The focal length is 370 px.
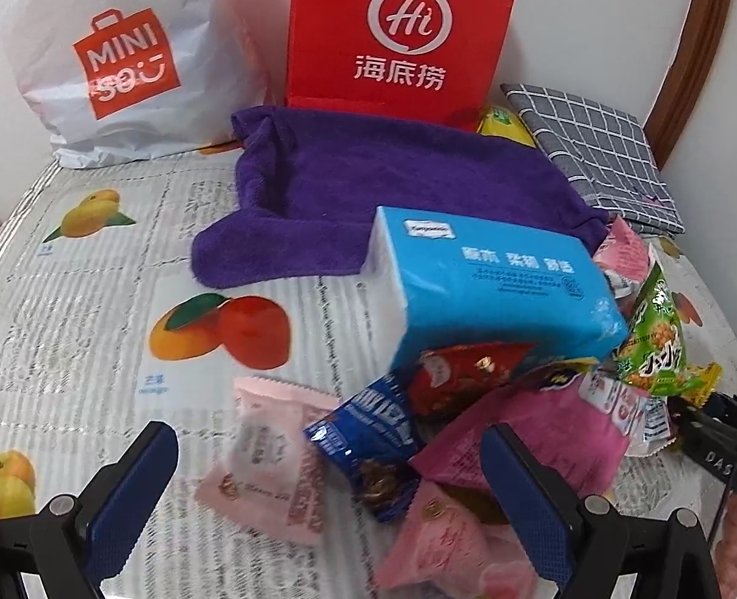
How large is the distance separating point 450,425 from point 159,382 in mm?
146

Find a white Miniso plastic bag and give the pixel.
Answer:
(116, 39)

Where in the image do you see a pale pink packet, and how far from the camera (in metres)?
[269, 463], 0.138 metres

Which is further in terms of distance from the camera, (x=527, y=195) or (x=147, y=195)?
(x=527, y=195)

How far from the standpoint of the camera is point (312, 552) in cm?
13.2

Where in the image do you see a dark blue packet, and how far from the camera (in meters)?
(370, 445), 0.151 meters

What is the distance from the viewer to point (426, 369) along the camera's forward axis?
0.539 feet

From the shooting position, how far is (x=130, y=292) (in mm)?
202

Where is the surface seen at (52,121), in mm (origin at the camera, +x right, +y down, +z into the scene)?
(-299, -183, 233)

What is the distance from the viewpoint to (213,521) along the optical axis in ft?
0.431

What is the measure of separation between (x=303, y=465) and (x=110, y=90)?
1.126ft

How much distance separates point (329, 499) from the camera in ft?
0.494

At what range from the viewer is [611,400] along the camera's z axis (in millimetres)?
135

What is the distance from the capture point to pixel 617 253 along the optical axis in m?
0.249

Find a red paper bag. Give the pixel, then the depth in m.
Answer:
(395, 14), 0.284 m

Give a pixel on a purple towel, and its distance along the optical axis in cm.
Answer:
(370, 184), 32.7 cm

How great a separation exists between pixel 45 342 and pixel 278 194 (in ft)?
0.652

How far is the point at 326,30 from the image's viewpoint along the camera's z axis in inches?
11.40

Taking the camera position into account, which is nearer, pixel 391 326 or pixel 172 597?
pixel 172 597

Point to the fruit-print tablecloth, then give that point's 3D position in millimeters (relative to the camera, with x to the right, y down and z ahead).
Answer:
(50, 324), at (-200, 13, 173)

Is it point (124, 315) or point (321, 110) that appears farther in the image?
point (321, 110)

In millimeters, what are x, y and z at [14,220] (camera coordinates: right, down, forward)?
(-328, -83, 226)

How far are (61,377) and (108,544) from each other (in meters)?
0.155
